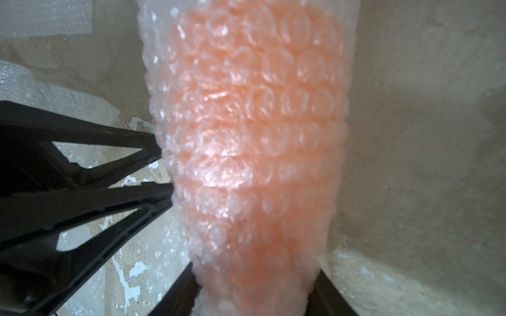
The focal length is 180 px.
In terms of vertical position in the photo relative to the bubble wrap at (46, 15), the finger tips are further down.
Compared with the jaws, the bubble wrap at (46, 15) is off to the left.
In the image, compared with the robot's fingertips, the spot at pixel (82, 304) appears lower.
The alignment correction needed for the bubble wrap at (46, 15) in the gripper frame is 306 mm to the left and 146 mm up.
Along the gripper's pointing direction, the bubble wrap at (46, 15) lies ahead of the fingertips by 257 mm.
